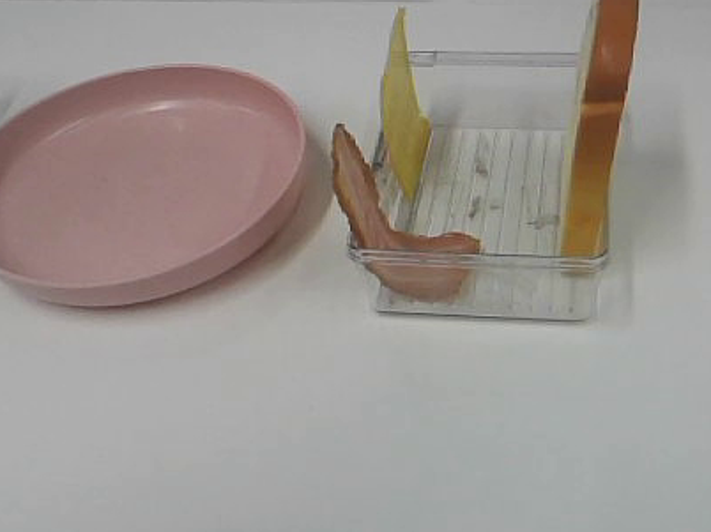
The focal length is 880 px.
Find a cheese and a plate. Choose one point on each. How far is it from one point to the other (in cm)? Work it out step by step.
Cheese: pixel (611, 27), depth: about 41.6 cm
Plate: pixel (144, 181), depth: about 55.3 cm
Gap in the image plane: about 27.2 cm
Depth gap = 55.3 - 41.6 = 13.7 cm
Distance = sqrt(gap in the image plane^2 + depth gap^2) = sqrt(27.2^2 + 13.7^2) = 30.5 cm
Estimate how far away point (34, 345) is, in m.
0.477
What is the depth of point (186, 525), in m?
0.403
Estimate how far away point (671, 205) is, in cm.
52.8
